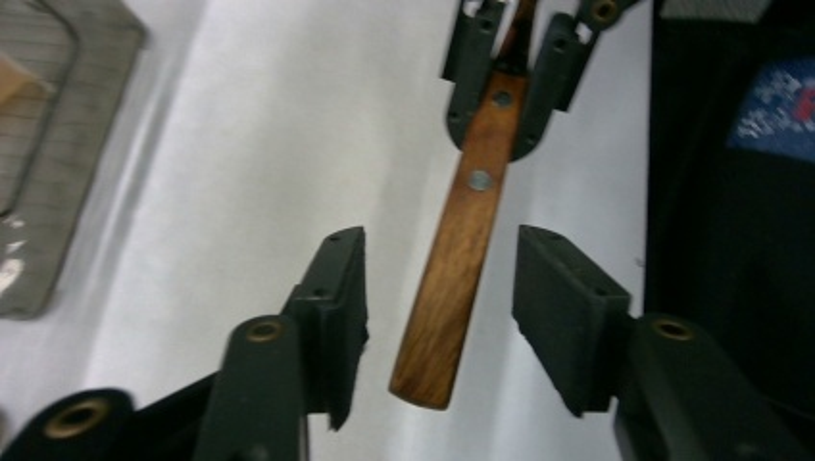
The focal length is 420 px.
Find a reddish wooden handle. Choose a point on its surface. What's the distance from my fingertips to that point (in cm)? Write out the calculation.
Where the fingertips would meet: pixel (442, 258), depth ≈ 11.4 cm
Reddish wooden handle: pixel (423, 379), depth ≈ 10.4 cm
Ahead = object depth - fingertip depth = 10.4 - 11.4 = -1.0 cm
Right of the fingertips ≈ -0.5 cm
Down from the fingertips ≈ 3.0 cm
Total distance = √(ahead² + right² + down²) = √((-1.0)² + (-0.5)² + 3.0²) = 3.2 cm
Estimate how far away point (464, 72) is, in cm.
12.0
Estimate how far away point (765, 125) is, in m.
0.20
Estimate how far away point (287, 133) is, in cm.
19.0
